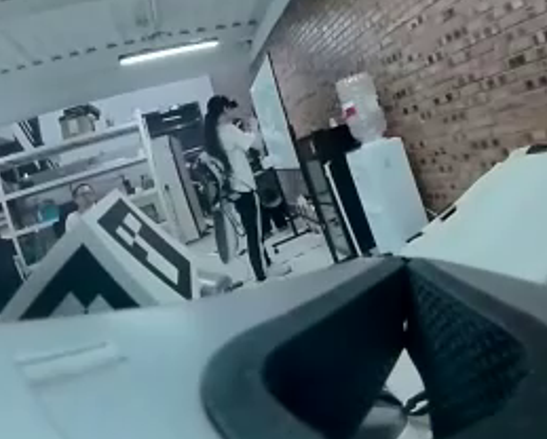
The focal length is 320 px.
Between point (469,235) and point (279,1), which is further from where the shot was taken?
Point (279,1) is further away.

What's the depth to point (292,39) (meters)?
3.08 m from the camera.

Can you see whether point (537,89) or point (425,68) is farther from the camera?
Point (425,68) lies farther out.

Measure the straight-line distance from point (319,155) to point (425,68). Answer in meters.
Roughly 1.12 m.

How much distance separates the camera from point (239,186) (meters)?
Approximately 2.60 m.

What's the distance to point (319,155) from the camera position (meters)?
2.45 m, roughly.

